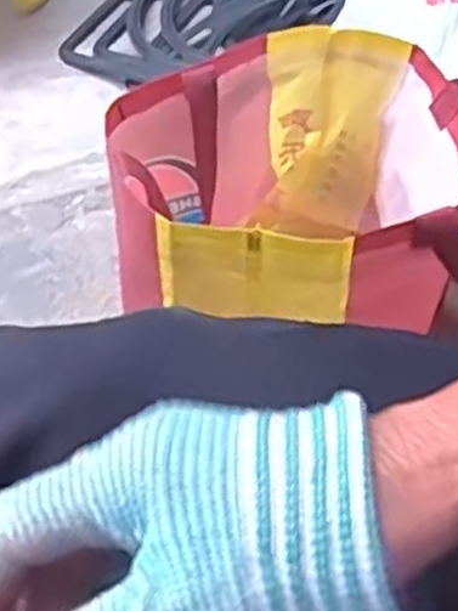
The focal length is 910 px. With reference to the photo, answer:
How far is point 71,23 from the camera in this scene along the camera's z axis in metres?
1.079

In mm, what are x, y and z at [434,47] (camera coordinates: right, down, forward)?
(182, -229, 783)

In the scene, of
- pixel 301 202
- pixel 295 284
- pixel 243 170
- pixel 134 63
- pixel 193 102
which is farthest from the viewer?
pixel 134 63

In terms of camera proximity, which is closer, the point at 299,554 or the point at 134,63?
the point at 299,554

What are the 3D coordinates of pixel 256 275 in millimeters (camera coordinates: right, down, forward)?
(18, -20, 593)

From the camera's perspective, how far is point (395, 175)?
69.9 centimetres

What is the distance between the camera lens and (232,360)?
38.8 cm

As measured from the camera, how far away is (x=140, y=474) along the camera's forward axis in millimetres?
264

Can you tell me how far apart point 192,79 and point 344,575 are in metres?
0.466

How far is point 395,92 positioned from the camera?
699 mm

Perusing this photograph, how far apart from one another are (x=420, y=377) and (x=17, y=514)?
0.175 m

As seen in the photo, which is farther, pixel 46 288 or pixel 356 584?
pixel 46 288

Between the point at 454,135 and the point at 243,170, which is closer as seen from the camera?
the point at 454,135

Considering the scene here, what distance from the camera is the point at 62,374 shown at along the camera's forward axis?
1.344ft

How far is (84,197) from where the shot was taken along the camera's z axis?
92.9cm

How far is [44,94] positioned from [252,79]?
413mm

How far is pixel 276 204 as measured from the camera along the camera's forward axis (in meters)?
0.827

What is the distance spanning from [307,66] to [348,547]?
20.23 inches

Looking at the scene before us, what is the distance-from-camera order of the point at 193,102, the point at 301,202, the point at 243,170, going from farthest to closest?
1. the point at 301,202
2. the point at 243,170
3. the point at 193,102

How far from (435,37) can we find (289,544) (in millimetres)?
633

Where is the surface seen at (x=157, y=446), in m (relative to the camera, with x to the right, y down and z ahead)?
(-0.020, 0.039, 0.267)

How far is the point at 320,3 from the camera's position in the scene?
41.55 inches
